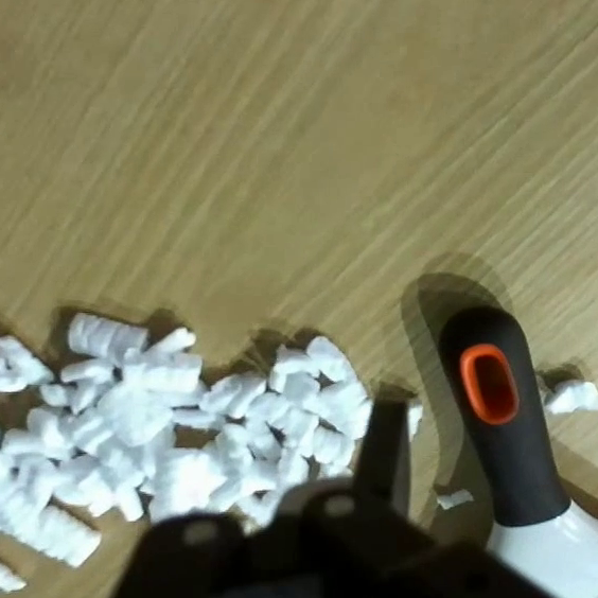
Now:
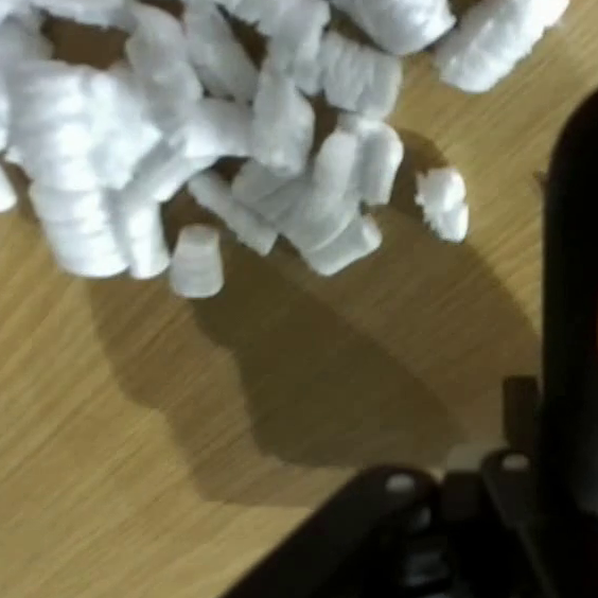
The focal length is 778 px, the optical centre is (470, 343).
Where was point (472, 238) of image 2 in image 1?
hidden
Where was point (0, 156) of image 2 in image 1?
[138, 488]
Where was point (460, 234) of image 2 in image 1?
hidden
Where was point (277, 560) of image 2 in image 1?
on the gripper
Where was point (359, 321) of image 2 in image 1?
hidden
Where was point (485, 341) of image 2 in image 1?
hidden
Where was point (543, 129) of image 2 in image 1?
[432, 467]
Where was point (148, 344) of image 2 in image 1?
hidden
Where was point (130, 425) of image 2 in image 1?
out of view
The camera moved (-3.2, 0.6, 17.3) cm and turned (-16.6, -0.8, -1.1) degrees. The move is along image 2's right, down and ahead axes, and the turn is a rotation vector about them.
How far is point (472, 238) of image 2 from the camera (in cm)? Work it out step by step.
In image 1: hidden, so can't triangulate
Depth by eye ≈ 22.6 cm
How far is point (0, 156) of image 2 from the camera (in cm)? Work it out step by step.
In image 1: (138, 488)
Lens distortion: small
With the camera's turn undone = (138, 488) rotated by (16.6, 0.8, 1.1) degrees = (154, 254)
Disparity in x = 154 − 0 = 154 px
Pixels from centre = 154 − 470 = -316 px
Depth = (focal length × move right − pixels from centre × move ahead) / disparity = (778 × (-3.2) − (-316) × 17.3) / 154 = (-2489.6 − (-5466.8)) / 154 = 2977.2 / 154 = 19.3 cm
